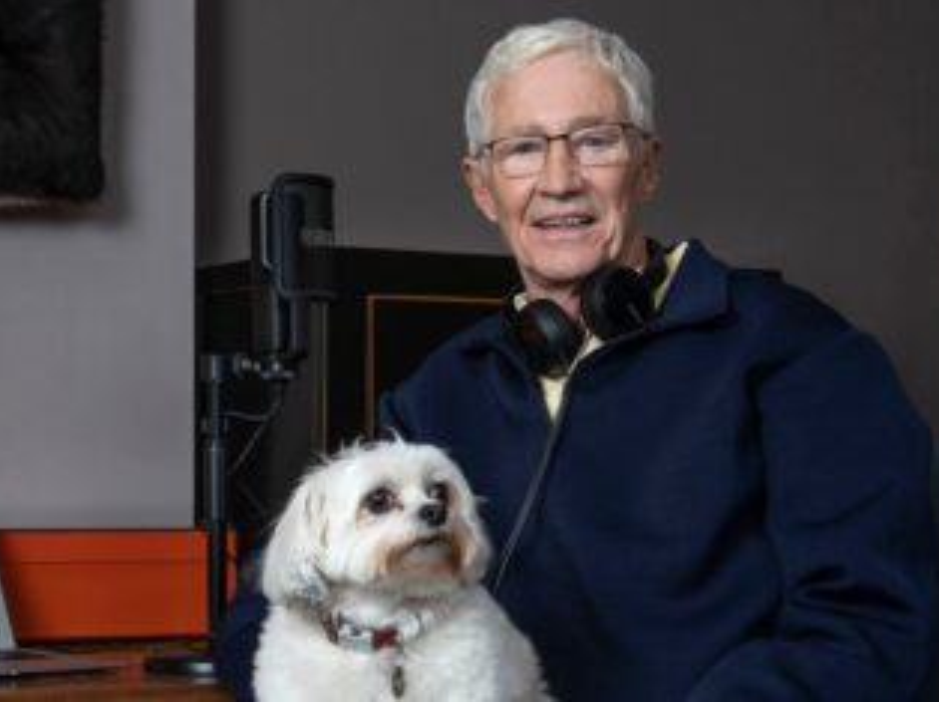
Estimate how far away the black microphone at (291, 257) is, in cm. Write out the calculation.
Edges: (291, 171), (291, 367)
Real size across the view: about 24.4 cm
Size in the image = 367 - 171 = 196 px
Focal length: about 1910 px
Distance = focal length * real size / size in the image = 1910 * 24.4 / 196 = 237.8 cm
